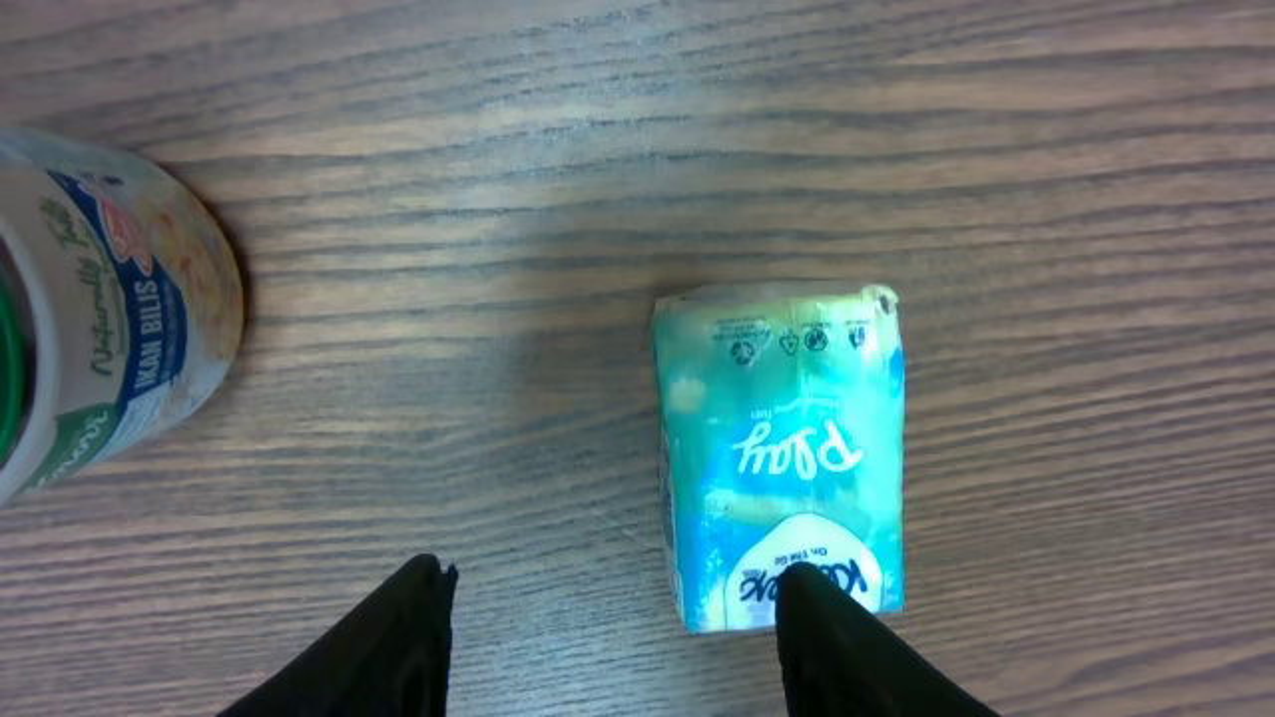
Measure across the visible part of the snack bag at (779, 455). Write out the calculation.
True span ≈ 5.1 cm
Edges: (659, 462), (902, 448)
Apparent span = √((902 − 659)² + (462 − 448)²) = 243 px
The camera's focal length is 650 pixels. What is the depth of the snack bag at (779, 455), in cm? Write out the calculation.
Depth = focal length × true span / apparent span = 650 × 5.1 / 243 = 13.6 cm
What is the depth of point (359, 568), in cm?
16.4
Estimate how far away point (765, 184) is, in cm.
15.1
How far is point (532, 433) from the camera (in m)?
0.160
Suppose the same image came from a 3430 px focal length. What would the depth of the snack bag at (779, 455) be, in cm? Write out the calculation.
Depth = focal length × true span / apparent span = 3430 × 5.1 / 243 = 72.0 cm
